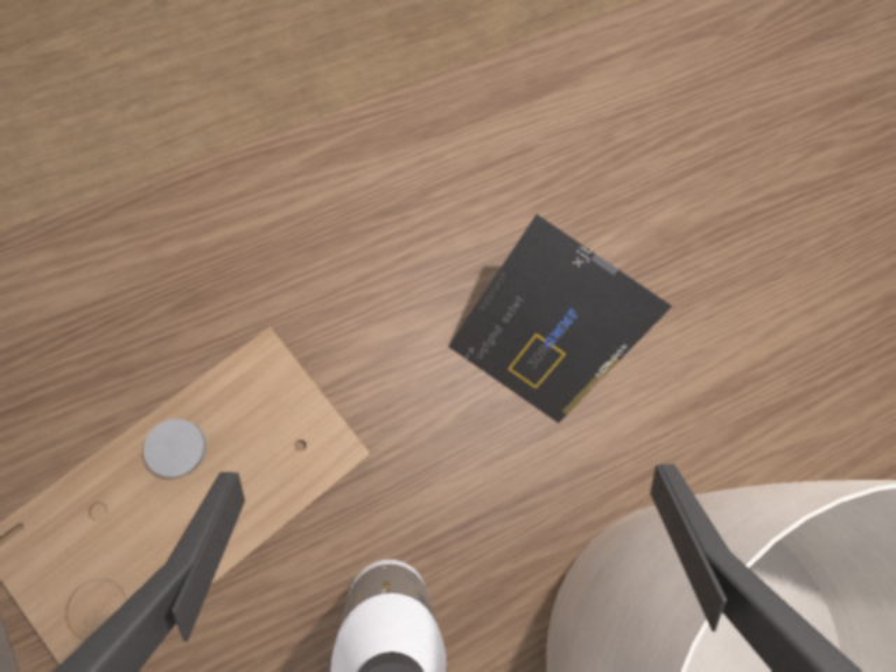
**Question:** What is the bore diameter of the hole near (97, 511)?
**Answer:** ~1 centimeter

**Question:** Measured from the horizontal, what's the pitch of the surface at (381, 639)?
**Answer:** ~70 deg

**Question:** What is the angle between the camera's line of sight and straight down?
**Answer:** ~14 deg

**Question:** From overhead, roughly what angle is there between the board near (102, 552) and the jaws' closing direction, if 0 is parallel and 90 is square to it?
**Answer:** ~39 deg

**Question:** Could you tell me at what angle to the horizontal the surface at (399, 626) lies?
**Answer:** ~70 deg

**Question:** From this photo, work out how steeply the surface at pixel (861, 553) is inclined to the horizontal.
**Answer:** ~81 deg

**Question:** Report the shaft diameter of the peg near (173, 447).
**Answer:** ~3 centimeters

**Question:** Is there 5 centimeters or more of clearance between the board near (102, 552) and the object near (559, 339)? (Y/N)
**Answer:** Y

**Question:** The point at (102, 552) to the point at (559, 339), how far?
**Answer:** ~30 centimeters

